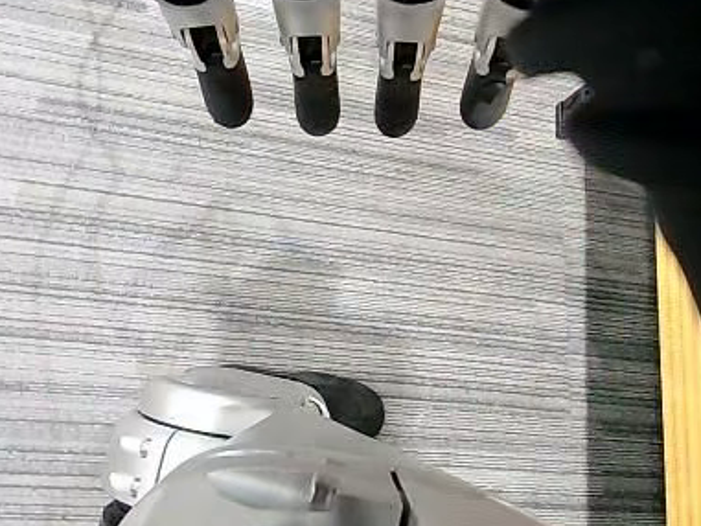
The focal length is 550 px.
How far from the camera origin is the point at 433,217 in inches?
25.81

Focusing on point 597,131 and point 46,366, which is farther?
point 46,366

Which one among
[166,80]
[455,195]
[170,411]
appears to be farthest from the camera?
[455,195]

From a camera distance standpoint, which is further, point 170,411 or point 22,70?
point 22,70

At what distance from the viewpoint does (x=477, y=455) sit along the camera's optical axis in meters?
0.625

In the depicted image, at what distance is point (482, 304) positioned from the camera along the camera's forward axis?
25.74 inches

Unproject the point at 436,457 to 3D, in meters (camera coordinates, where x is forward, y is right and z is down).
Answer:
(0.613, 0.093, 0.206)

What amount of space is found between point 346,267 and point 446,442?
8.50 inches

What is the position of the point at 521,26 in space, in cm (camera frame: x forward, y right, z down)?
(6.6, 2.1, -2.9)

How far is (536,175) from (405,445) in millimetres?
364

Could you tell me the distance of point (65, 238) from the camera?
553 millimetres

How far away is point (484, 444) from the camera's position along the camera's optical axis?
2.062 ft

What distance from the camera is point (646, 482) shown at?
0.667 m

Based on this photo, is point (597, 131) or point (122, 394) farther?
point (122, 394)

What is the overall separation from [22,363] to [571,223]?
0.626 metres

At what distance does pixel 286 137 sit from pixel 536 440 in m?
0.443

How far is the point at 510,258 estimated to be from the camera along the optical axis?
67.3 centimetres

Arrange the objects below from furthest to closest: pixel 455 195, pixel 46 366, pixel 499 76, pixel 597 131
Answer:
pixel 455 195
pixel 46 366
pixel 499 76
pixel 597 131

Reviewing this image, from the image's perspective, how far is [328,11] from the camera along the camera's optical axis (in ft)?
0.460

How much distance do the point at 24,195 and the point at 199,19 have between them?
1.674 feet

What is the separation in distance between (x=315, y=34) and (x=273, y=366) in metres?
0.472

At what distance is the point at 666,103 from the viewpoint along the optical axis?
5.7cm

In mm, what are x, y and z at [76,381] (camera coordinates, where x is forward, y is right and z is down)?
(537, -259, 112)
